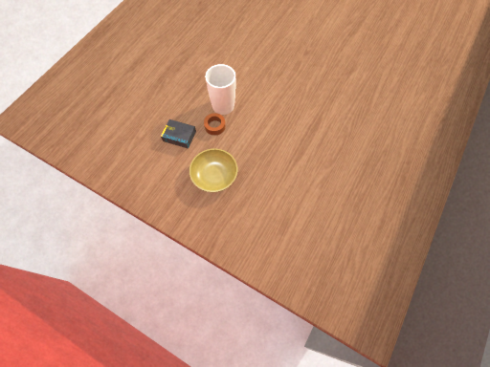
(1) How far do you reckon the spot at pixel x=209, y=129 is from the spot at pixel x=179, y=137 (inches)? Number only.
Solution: 2.7
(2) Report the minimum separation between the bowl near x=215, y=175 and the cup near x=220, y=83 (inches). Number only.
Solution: 4.2
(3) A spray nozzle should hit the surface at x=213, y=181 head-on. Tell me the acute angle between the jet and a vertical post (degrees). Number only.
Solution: 2
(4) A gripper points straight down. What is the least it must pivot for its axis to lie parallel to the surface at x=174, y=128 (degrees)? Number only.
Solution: 90
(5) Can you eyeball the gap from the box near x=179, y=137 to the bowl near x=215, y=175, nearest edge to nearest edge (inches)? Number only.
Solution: 1.6
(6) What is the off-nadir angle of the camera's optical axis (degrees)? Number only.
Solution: 24
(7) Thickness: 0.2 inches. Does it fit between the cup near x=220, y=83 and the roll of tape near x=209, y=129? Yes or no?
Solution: Yes.
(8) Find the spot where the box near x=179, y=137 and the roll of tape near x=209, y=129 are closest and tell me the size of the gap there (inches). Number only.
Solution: 0.8
